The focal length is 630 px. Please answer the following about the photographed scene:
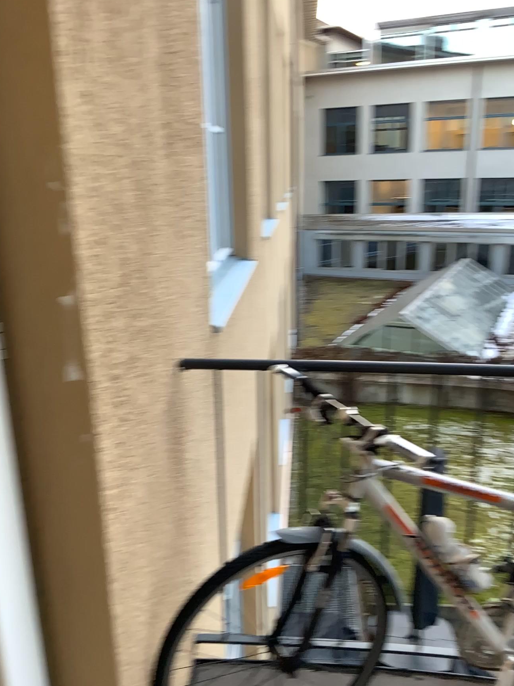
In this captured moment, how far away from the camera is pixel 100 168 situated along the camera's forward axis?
1159 millimetres

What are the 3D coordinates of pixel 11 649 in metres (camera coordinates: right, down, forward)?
(-0.43, 0.54, 1.11)

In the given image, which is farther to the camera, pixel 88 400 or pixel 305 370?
pixel 305 370

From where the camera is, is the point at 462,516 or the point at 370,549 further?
the point at 462,516

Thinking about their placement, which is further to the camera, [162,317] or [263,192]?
[263,192]

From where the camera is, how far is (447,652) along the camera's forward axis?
1.95 meters

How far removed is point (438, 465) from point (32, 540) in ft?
3.19

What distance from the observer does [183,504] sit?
1918 mm

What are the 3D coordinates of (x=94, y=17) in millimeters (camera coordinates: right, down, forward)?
(-285, -571, 1107)

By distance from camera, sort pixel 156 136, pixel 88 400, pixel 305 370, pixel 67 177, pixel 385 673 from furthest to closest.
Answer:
pixel 385 673, pixel 305 370, pixel 156 136, pixel 88 400, pixel 67 177

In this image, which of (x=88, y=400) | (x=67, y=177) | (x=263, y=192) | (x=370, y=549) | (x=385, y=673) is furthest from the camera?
(x=263, y=192)

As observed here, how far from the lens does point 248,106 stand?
416 centimetres

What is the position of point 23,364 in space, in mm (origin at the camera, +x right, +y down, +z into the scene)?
(-415, 39, 1115)

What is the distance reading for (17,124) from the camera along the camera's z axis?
1.00 metres

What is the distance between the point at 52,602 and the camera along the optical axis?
4.11ft

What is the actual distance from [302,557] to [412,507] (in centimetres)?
36

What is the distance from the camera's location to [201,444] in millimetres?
2213

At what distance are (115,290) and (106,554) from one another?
20.4 inches

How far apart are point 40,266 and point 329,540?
993mm

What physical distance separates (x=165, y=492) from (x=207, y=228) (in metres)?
2.27

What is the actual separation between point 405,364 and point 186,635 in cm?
95

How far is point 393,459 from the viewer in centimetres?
149

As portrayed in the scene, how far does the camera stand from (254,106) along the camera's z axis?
423 centimetres
